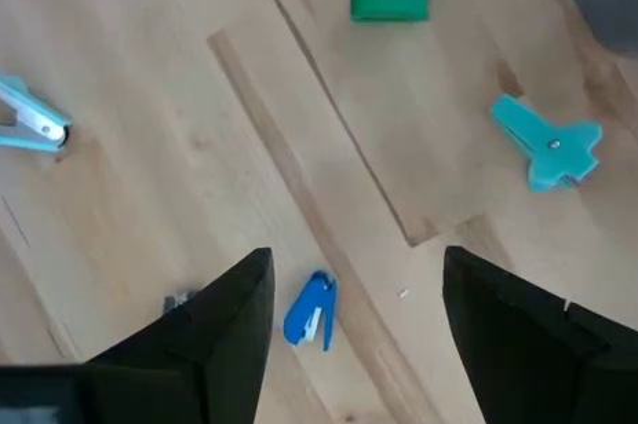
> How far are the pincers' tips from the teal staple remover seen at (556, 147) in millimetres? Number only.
129
